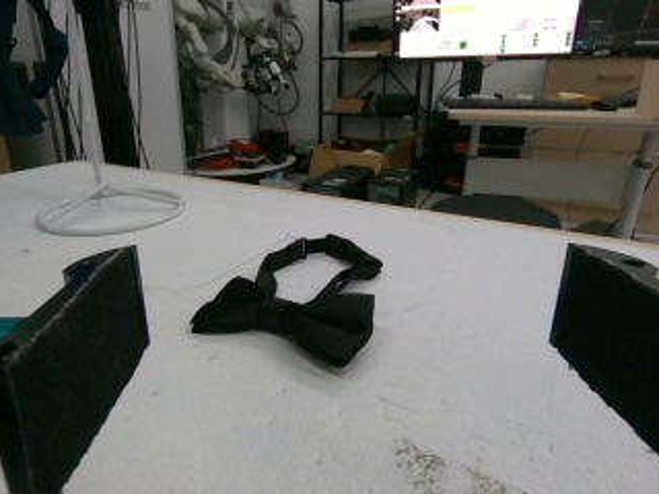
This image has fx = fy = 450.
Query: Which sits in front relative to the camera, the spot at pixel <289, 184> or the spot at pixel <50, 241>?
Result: The spot at pixel <50, 241>, I think.
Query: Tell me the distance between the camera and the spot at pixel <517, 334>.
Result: It's roughly 24 centimeters from the lens.
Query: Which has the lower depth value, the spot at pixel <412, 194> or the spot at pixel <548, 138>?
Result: Going with the spot at pixel <412, 194>.
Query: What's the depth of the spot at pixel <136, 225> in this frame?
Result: Around 39 centimeters.
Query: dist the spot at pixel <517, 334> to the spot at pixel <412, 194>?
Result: It comes to 172 centimeters.
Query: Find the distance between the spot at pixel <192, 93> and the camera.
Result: Looks like 278 centimeters.
